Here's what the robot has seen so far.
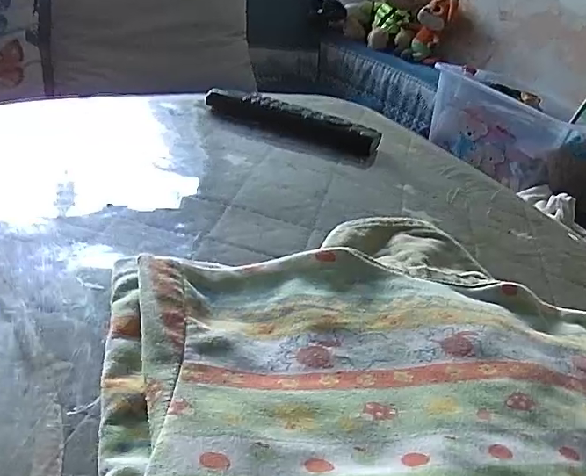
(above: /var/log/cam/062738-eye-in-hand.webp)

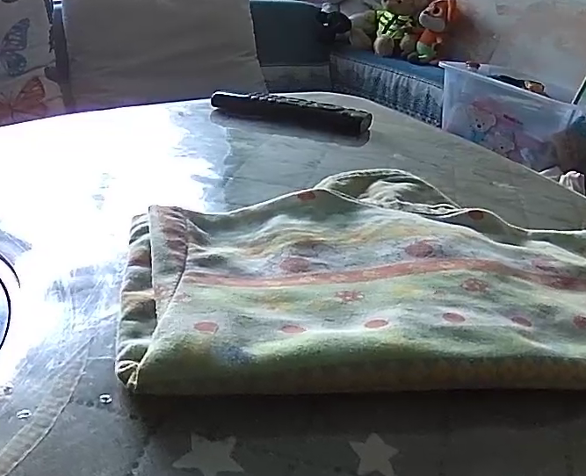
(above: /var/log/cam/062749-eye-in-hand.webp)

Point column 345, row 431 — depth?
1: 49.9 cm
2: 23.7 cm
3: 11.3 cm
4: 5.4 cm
2
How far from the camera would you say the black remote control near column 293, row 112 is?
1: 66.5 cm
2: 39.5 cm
1
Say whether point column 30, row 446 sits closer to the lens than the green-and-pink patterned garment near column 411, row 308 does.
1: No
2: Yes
2
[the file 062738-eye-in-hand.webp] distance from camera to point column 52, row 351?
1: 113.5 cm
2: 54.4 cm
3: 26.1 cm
3
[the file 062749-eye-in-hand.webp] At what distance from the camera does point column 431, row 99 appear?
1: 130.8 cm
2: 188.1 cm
2
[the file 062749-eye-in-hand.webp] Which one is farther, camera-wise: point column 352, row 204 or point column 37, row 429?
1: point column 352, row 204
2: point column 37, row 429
1
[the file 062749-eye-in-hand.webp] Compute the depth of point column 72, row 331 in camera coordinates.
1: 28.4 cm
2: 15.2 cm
1
